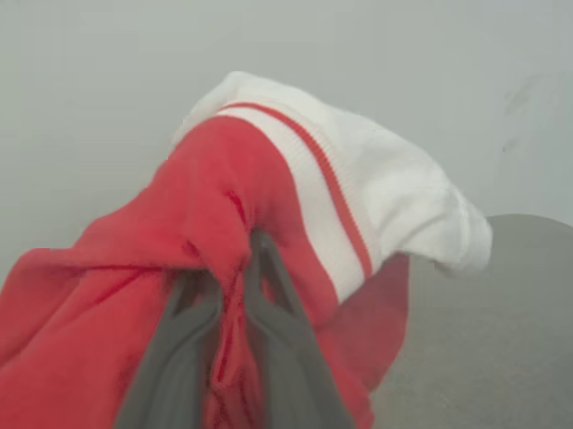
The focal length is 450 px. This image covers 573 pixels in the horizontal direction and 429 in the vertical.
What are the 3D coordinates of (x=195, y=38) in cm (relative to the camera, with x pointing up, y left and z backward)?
(17.3, 9.0, -43.7)

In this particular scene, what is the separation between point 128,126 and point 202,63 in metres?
0.099

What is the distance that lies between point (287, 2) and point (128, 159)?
230 mm

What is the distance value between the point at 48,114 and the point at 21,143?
38 millimetres

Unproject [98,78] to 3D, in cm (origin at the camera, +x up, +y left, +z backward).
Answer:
(12.9, 17.8, -41.5)

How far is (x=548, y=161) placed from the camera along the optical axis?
0.776 meters

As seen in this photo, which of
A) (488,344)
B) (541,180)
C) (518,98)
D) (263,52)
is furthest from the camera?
(541,180)

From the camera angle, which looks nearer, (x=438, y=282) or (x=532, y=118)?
(x=438, y=282)

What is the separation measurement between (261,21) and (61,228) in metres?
0.300

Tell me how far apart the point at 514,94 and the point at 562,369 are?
1.387 ft

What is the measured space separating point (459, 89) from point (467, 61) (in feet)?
0.122

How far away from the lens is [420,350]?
391mm

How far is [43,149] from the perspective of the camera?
0.422 metres

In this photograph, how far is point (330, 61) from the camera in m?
0.513

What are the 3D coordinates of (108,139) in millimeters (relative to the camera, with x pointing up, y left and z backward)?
(75, 179, -444)

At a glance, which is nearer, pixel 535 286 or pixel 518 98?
pixel 535 286

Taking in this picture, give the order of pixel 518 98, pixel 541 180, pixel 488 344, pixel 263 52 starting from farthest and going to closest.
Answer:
pixel 541 180 → pixel 518 98 → pixel 263 52 → pixel 488 344

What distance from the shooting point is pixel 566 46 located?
0.674 metres

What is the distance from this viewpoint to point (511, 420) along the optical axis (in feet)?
1.103

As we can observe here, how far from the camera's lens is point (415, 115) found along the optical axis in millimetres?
607

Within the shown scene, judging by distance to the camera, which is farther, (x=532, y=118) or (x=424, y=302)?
(x=532, y=118)

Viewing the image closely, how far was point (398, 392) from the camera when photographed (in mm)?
346

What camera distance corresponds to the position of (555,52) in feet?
2.191
